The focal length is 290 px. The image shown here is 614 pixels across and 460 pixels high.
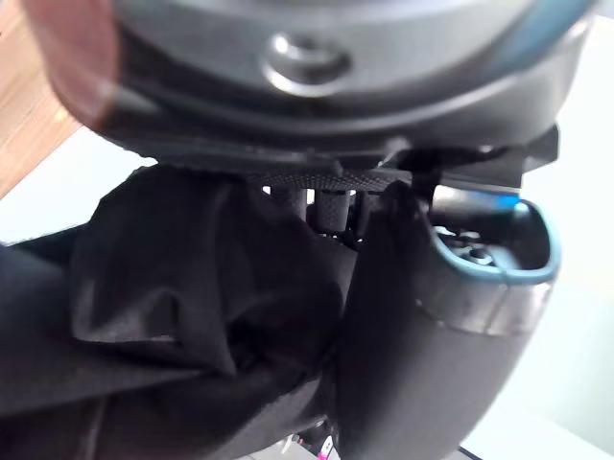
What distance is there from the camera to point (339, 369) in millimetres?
81

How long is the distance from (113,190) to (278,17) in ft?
0.193

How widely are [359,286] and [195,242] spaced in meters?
0.041

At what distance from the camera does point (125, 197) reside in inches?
2.71

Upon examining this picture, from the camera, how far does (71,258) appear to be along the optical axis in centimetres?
6.4

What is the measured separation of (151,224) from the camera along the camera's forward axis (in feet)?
0.219

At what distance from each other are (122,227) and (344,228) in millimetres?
76

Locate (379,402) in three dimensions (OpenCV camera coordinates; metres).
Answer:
(0.014, 0.036, 0.065)

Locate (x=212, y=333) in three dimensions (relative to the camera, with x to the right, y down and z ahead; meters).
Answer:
(-0.026, 0.021, 0.069)

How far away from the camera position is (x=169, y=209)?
0.068m

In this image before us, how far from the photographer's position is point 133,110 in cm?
5.0

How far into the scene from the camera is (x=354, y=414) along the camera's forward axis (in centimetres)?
7.2

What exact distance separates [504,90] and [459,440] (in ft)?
0.240

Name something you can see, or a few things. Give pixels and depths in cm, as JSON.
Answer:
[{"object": "black cloth", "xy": [173, 317], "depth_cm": 6.8}]

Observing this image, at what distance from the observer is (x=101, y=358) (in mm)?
64

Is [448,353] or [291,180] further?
[291,180]
